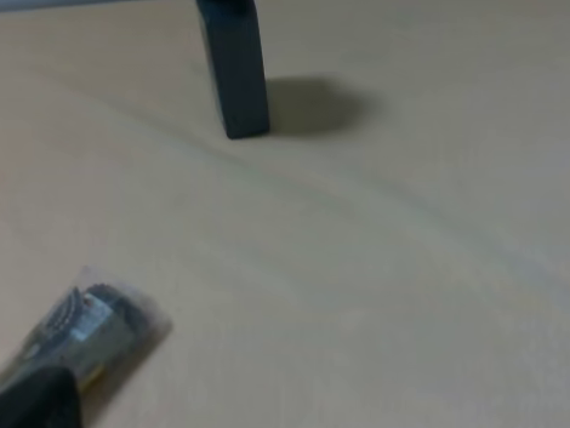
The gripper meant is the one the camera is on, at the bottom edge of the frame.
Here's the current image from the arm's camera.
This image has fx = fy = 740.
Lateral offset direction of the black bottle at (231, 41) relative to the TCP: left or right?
Left
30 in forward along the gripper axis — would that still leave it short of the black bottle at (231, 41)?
No
